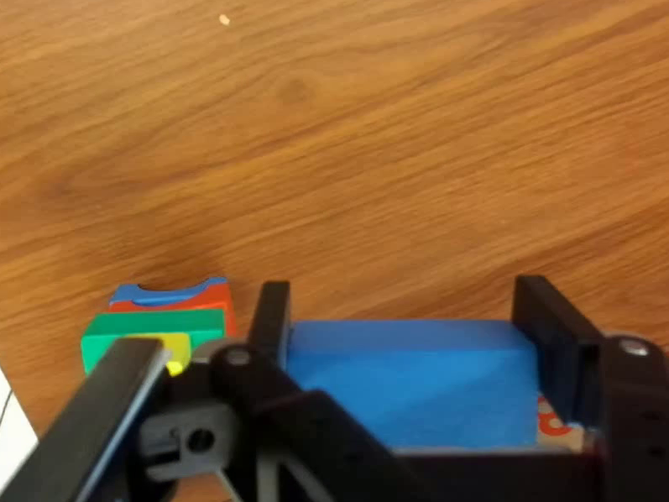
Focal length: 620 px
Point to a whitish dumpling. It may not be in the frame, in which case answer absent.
absent
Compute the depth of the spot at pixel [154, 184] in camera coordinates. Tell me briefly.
Roughly 32.8 cm from the viewpoint.
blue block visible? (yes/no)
yes
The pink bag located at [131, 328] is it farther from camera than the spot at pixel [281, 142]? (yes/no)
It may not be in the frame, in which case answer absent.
absent
